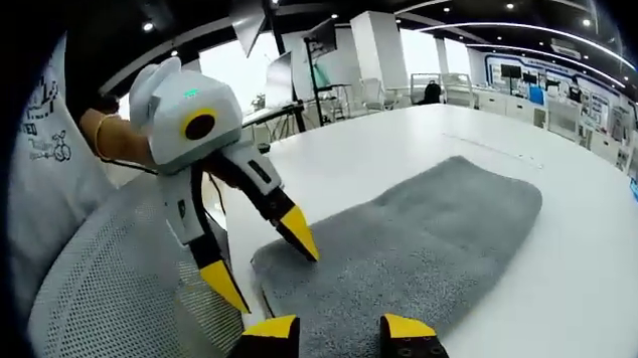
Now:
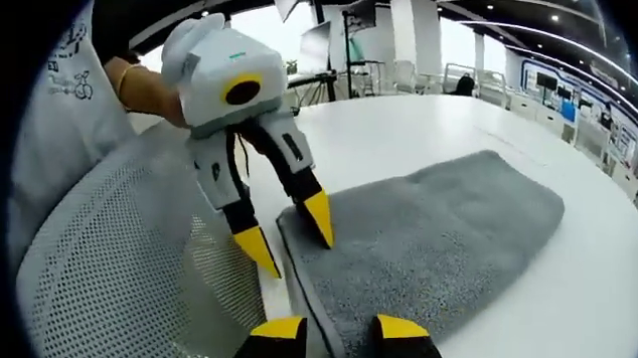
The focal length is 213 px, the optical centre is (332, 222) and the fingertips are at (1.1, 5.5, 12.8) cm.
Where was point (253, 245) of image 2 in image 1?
[219, 281]
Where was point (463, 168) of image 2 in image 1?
[433, 179]
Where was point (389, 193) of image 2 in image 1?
[357, 220]
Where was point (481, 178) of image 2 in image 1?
[453, 185]
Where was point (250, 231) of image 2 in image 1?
[214, 265]
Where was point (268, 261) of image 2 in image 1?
[235, 296]
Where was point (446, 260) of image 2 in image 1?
[415, 280]
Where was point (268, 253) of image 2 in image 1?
[234, 287]
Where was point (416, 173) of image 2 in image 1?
[383, 195]
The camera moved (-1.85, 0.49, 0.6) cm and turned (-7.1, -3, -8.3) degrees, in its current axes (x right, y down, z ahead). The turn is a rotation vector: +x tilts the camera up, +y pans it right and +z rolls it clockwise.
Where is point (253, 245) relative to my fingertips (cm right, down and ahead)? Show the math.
Match in image 1: (219, 281)
Lens distortion: too large to triangulate
Depth by eye: about 15.4 cm
Right of the camera: about -6.1 cm
Down from the camera: about 1.8 cm
Offset = (right, down, depth) - fingertips = (-6.1, 1.8, 15.4) - (1.1, 5.5, 12.8) = (-7.2, -3.7, 2.6) cm
Would the fingertips close on that exact spot? no
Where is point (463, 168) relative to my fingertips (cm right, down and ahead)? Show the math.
Match in image 1: (433, 179)
Lens distortion: too large to triangulate
Depth by eye: about 24.3 cm
Right of the camera: about 17.7 cm
Down from the camera: about -7.4 cm
Offset = (right, down, depth) - fingertips = (17.7, -7.4, 24.3) - (1.1, 5.5, 12.8) = (16.6, -12.9, 11.5) cm
Would the fingertips close on that exact spot? no
